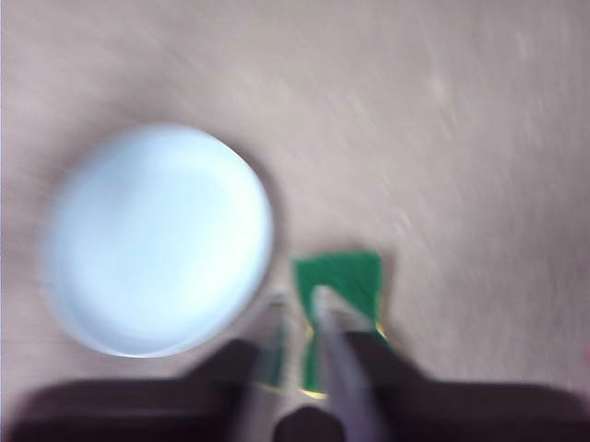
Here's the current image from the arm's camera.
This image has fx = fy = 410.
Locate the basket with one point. I'd need a view that shows the basket, and this one doesn't.
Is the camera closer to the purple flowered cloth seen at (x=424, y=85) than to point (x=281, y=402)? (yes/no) I'd need a view that shows the purple flowered cloth, and this one doesn't.
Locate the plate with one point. (x=156, y=239)
